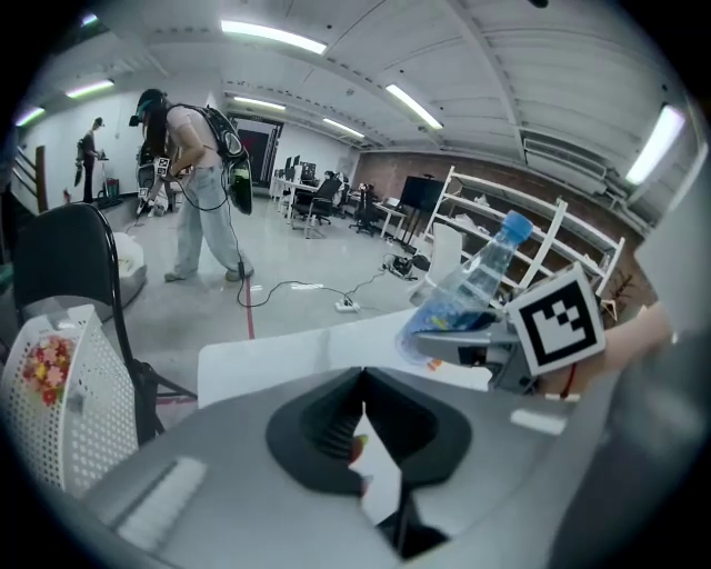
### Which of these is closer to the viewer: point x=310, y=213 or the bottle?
The bottle.

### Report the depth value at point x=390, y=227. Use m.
Approx. 4.47 metres.

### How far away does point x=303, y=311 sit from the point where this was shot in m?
Approx. 1.17 metres.

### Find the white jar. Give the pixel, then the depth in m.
Not in this picture.

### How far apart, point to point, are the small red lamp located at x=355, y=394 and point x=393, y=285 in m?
Not in frame.

